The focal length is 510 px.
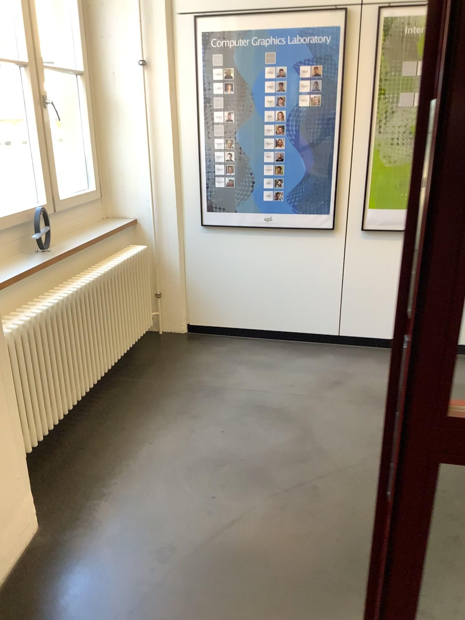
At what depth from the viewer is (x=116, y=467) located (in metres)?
2.42

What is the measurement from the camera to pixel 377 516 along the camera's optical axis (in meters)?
0.98

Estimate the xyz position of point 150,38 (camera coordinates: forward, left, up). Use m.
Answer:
(3.24, 0.51, 1.66)

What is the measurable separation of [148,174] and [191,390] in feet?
5.00

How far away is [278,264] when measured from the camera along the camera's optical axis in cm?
361

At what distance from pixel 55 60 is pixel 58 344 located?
171 centimetres

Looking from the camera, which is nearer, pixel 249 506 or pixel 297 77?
pixel 249 506

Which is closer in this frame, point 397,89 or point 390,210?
point 397,89

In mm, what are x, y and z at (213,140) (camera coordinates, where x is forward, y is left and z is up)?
(3402, 121, 1075)

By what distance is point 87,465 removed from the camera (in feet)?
8.00

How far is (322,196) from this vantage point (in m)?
3.38

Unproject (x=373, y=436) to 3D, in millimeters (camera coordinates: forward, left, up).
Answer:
(2676, -735, -690)

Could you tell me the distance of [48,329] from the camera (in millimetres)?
2379

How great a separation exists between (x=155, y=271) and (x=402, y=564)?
3050 millimetres

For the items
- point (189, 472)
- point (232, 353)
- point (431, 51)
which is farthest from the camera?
point (232, 353)

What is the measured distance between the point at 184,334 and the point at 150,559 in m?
2.11

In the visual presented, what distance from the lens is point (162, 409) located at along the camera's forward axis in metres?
2.92

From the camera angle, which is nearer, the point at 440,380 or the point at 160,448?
the point at 440,380

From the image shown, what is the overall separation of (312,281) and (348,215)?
1.69 ft

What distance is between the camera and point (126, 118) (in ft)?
11.4

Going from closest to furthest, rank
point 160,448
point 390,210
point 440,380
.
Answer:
point 440,380
point 160,448
point 390,210

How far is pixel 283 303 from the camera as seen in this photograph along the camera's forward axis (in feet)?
12.1

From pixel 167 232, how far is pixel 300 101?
126 centimetres
